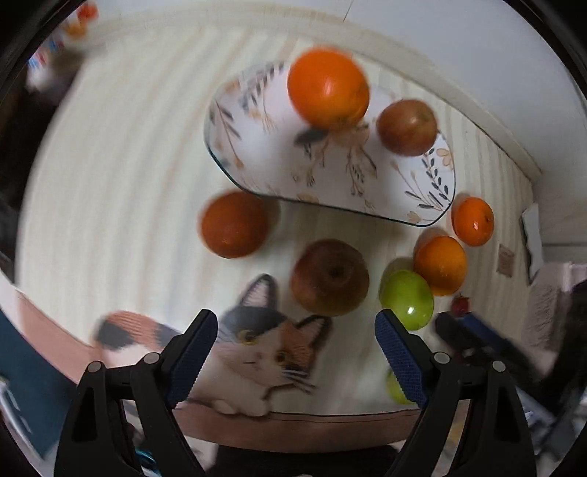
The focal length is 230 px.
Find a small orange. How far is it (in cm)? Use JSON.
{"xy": [235, 222], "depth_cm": 15.6}
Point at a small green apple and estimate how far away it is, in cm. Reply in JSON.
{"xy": [404, 292], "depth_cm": 18.4}
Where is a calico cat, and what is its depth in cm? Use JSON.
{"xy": [261, 352], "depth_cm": 20.4}
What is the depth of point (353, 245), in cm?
22.0
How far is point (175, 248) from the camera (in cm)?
19.5
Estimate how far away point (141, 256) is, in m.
0.189
